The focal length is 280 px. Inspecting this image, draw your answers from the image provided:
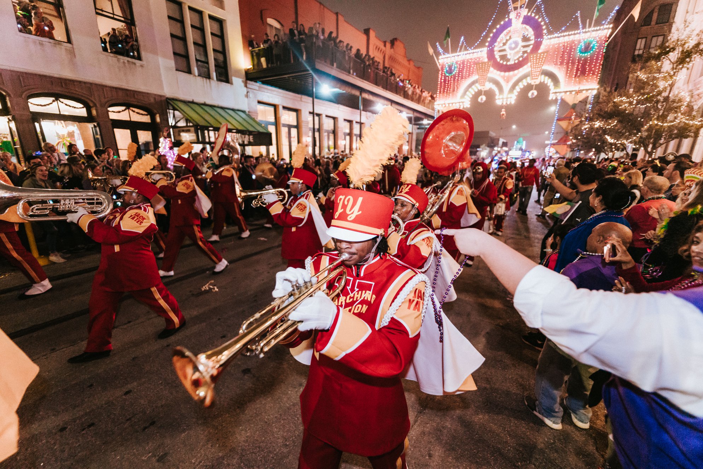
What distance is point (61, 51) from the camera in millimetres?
9797

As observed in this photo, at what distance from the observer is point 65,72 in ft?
32.7

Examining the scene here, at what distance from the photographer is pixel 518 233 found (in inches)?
386

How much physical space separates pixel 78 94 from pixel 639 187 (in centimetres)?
1686

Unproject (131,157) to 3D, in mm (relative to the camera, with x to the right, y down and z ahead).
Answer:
(-4562, -1584, 5777)

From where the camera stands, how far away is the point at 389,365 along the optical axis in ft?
4.50

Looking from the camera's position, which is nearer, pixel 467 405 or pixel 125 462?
pixel 125 462

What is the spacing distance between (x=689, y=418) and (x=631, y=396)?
0.25 m

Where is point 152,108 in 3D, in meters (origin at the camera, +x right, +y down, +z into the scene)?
(-8.84, -5.59, 12.41)

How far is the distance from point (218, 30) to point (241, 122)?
496 centimetres

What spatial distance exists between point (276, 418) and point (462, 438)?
1816 millimetres

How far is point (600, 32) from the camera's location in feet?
52.4

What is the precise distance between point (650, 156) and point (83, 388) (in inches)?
925

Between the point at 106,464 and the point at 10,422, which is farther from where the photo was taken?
the point at 106,464

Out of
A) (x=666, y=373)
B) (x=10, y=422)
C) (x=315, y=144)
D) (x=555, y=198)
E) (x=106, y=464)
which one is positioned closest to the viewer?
(x=666, y=373)

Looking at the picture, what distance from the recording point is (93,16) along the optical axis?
1045 centimetres

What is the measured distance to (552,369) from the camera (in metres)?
2.72

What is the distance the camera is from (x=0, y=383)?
1.03 m

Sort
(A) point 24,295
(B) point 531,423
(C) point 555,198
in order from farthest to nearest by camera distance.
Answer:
(C) point 555,198
(A) point 24,295
(B) point 531,423

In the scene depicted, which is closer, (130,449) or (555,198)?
(130,449)

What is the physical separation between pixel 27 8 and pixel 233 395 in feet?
46.9

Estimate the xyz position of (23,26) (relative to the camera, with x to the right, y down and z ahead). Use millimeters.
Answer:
(-10602, -6720, 9016)

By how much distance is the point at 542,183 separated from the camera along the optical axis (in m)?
17.0
